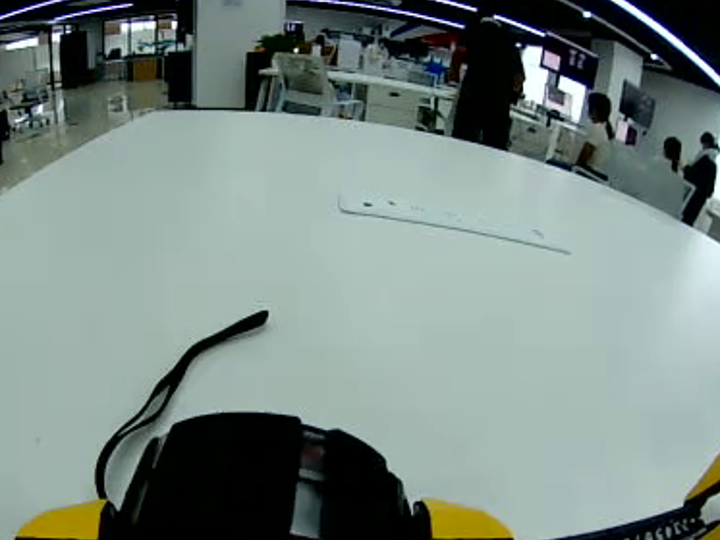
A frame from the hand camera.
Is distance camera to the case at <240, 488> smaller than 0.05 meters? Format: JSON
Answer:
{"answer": false}
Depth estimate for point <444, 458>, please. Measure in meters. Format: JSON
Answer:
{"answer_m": 0.187}
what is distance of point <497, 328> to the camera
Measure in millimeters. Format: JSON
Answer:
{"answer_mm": 294}
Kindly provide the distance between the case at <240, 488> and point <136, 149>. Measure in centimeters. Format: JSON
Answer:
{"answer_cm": 63.0}
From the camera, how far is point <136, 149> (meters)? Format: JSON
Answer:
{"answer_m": 0.557}
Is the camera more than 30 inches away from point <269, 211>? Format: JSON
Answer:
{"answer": false}
